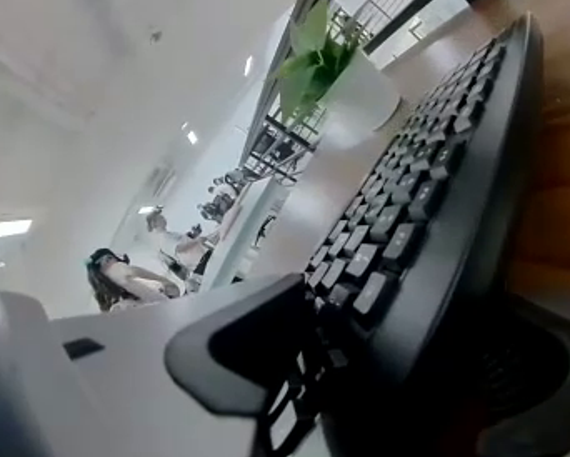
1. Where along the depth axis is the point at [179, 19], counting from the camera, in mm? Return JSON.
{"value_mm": 3205}
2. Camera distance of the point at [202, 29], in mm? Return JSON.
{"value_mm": 3545}
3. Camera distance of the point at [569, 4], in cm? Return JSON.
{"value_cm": 5.8}
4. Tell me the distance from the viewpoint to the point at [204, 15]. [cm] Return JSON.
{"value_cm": 340.2}
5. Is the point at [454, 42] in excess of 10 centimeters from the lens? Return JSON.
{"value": true}
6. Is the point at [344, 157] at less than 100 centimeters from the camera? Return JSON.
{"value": true}
